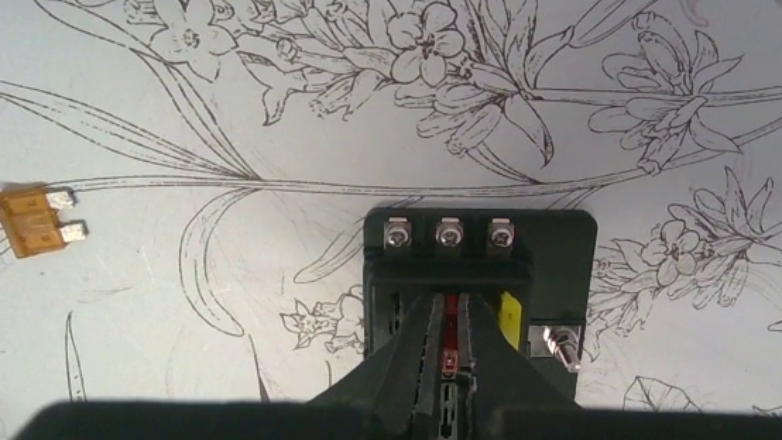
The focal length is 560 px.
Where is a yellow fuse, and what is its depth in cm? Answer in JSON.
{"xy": [30, 216], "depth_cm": 15.3}
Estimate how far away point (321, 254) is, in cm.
16.8
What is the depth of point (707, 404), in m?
0.202
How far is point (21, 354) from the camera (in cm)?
17.0
